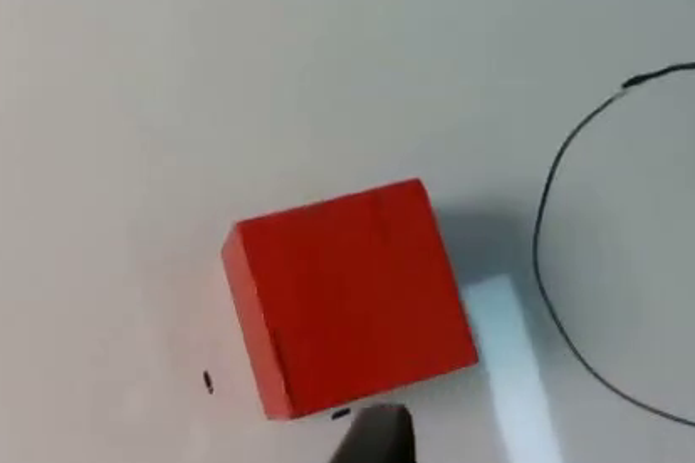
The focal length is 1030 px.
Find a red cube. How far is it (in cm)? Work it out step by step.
Position in the image: (348, 304)
Opposite edges: (320, 203), (373, 394)
Apparent size = √((373 - 320)² + (394 - 203)²) = 198 px
True size ≈ 4.8 cm
Distance = focal length · true size / apparent size = 1030 · 4.8 / 198 = 25.0 cm
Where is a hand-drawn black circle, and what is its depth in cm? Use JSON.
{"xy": [638, 81], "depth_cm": 35.2}
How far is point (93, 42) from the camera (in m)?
0.30
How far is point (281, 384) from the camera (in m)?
0.24
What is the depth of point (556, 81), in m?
0.34
